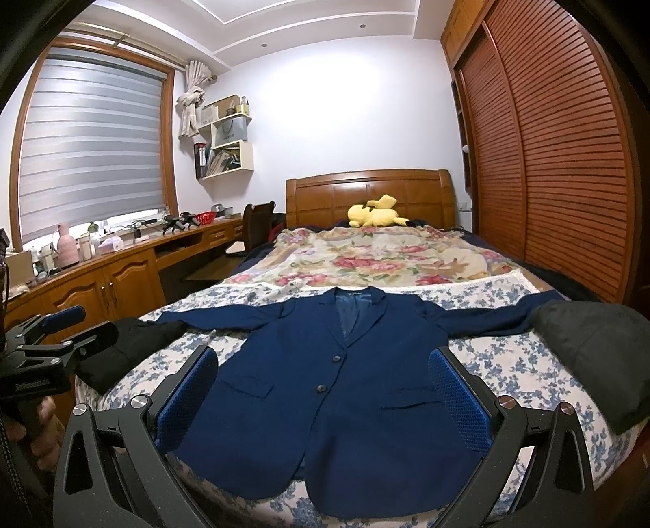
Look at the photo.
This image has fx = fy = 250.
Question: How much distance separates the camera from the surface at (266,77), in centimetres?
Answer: 179.5 centimetres, roughly.

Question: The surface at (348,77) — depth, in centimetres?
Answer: Depth: 169.4 centimetres.

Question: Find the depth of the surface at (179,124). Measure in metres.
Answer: About 1.528 metres.

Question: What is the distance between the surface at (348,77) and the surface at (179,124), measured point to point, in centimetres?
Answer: Around 143.9 centimetres.

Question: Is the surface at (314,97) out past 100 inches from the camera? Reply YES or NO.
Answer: NO

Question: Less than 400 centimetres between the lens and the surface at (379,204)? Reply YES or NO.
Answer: YES

